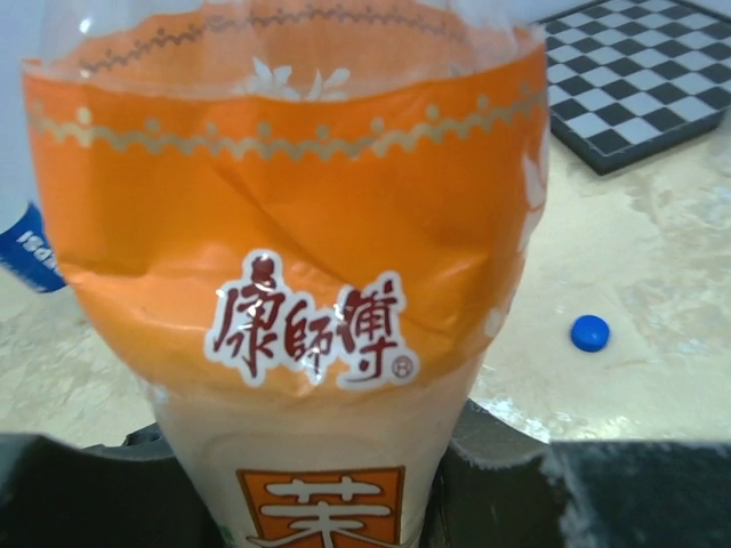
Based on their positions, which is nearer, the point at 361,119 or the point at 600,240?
the point at 361,119

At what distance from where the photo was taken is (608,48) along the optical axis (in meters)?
0.591

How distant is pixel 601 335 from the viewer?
36.6 cm

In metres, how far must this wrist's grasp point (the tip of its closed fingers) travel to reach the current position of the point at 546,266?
0.331

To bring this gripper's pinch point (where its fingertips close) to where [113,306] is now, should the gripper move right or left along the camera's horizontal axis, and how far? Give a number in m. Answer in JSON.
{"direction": "left", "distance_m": 0.019}

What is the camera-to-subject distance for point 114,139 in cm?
4.3

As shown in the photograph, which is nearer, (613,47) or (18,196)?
(18,196)

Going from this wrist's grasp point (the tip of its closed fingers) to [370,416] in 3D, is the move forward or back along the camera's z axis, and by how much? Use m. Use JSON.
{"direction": "back", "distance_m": 0.100}

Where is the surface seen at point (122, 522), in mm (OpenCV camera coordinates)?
(-21, 20, 37)

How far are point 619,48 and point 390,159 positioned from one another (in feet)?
2.293

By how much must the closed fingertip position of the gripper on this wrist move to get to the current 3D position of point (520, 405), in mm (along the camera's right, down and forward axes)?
(126, 78, 205)

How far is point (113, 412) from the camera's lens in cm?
40.8

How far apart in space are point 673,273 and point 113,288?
464 mm

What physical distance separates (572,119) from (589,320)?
10.54 inches

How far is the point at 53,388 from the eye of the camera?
43.4 centimetres

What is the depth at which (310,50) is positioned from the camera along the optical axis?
0.046 m

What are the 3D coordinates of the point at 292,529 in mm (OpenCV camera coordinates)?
(-12, 37, 65)

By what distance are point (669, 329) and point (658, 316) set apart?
13 mm

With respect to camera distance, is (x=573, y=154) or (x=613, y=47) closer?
(x=573, y=154)

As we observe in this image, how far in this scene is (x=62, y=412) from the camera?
417 mm

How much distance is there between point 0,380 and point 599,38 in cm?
83.4

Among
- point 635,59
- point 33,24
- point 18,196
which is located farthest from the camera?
point 635,59

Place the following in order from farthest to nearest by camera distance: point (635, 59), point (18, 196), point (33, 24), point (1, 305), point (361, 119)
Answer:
point (635, 59), point (1, 305), point (33, 24), point (18, 196), point (361, 119)

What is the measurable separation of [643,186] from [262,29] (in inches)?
20.42

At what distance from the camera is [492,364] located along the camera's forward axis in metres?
0.377

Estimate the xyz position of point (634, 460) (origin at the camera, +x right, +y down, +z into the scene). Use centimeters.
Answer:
(2.0, 1.4, 3.3)

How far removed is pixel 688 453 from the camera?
0.112 feet
